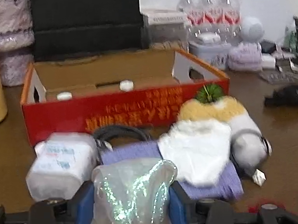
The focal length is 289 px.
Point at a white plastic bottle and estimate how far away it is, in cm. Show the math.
Pixel: (63, 162)
Edge pixels: (30, 168), (97, 164)
Span in pixels = √((97 − 30)² + (168 − 164)²) = 67 px
True span ≈ 7.7 cm
Depth = focal length × true span / span in pixels = 289 × 7.7 / 67 = 33.2 cm
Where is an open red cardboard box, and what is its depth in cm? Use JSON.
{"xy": [123, 100], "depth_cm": 42.0}
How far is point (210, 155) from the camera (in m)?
0.31
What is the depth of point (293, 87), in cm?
49.3
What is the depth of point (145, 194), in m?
0.13
